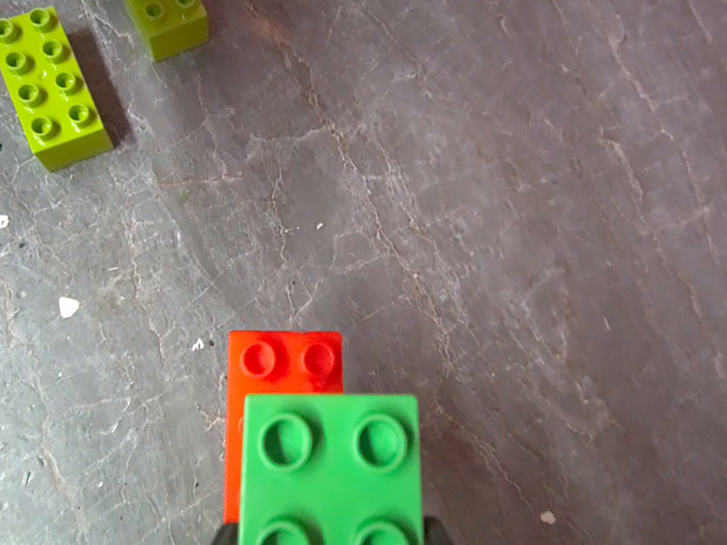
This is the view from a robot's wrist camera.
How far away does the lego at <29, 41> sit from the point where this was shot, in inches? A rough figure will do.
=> 9 in.
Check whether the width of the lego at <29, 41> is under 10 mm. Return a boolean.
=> False
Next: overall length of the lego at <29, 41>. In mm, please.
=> 67 mm.
